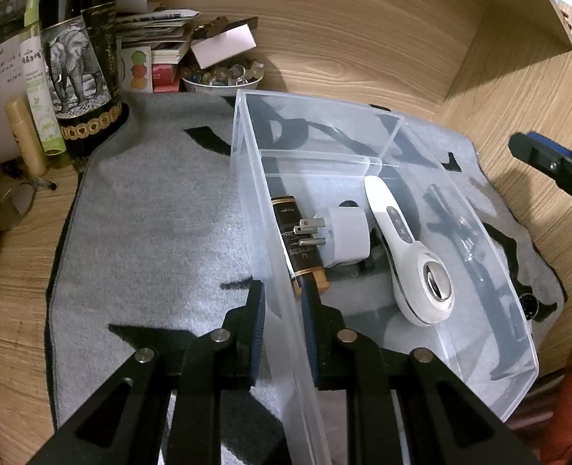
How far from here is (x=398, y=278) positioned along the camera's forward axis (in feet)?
0.510

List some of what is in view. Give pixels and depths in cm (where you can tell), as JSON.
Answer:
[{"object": "white plug adapter", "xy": [347, 238], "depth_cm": 15.4}, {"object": "wooden desk", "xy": [365, 23]}, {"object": "dark glass bottle", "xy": [80, 67]}, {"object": "clear plastic bin", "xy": [498, 288]}, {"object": "dark cylindrical tube", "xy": [295, 242]}, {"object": "grey felt mat", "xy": [154, 222], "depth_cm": 16.5}]

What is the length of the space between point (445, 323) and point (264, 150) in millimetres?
210

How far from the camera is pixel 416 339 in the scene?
15.7cm

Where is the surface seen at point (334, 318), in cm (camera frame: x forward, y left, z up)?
(8.9, -1.8, -3.2)

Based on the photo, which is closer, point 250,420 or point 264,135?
point 250,420

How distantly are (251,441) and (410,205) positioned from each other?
226mm

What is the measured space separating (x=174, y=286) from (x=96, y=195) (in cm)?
10.9

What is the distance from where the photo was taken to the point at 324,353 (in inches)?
2.86

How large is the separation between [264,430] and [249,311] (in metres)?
0.088

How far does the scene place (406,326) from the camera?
163 mm

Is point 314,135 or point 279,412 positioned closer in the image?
point 279,412

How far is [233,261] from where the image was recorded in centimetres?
16.2

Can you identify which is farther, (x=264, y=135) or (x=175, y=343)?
(x=264, y=135)

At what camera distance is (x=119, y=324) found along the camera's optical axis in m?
0.122

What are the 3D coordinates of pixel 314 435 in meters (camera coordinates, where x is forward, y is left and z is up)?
(0.068, -0.011, -0.073)

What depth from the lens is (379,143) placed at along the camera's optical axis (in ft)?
0.737

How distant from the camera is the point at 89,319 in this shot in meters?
0.116
